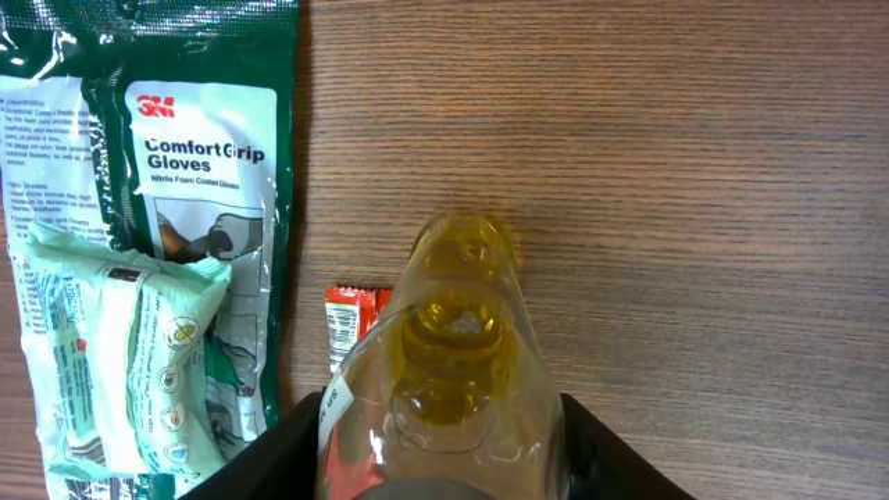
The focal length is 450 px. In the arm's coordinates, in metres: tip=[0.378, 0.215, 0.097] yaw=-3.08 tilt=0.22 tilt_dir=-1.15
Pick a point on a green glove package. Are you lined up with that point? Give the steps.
Green glove package: pixel (146, 82)
Spot straight below the gripper: (460, 274)
Gap right in the picture ≈ -0.125 m
Gap up in the picture ≈ 0.080 m
Picture right, in the arm's axes = (cos(yaw), sin(yaw)) = (cos(-3.08), sin(-3.08)) = (-0.998, -0.062)
Picture up, in the arm's axes = (-sin(yaw), cos(yaw)) = (0.062, -0.998)
Move = gap right × picture right + gap up × picture up = -0.125 × (-0.998, -0.062) + 0.080 × (0.062, -0.998) = (0.130, -0.072) m
New position = tip + move = (0.378, 0.215) + (0.130, -0.072) = (0.508, 0.143) m
Length of the move = √(0.130² + (-0.072)²) = 0.149 m
Lined up (within 0.02 m)? 0.149 ≥ 0.02, so no
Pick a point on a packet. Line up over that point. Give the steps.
Packet: pixel (128, 304)
Spot straight below the gripper: (460, 274)
Gap right in the picture ≈ -0.120 m
Gap up in the picture ≈ -0.003 m
Picture right, in the arm's axes = (cos(yaw), sin(yaw)) = (cos(-3.08), sin(-3.08)) = (-0.998, -0.062)
Picture up, in the arm's axes = (-sin(yaw), cos(yaw)) = (0.062, -0.998)
Move = gap right × picture right + gap up × picture up = -0.120 × (-0.998, -0.062) + (-0.003) × (0.062, -0.998) = (0.120, 0.010) m
New position = tip + move = (0.378, 0.215) + (0.120, 0.010) = (0.498, 0.225) m
Length of the move = √(0.120² + 0.010²) = 0.120 m
Lined up before moving (within 0.02 m)? 0.120 ≥ 0.02, so no
